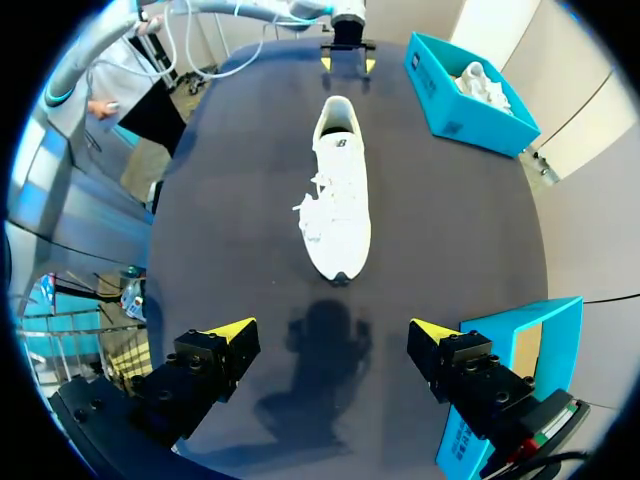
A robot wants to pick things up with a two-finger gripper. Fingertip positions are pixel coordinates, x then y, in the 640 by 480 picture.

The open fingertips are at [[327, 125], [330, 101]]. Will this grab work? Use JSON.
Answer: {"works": true}

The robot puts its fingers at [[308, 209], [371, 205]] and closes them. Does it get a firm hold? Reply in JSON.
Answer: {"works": false, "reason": "slips"}

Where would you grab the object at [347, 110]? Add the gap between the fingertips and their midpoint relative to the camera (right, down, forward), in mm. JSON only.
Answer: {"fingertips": [[308, 184], [370, 182]], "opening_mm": 90, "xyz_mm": [8, -92, 297]}

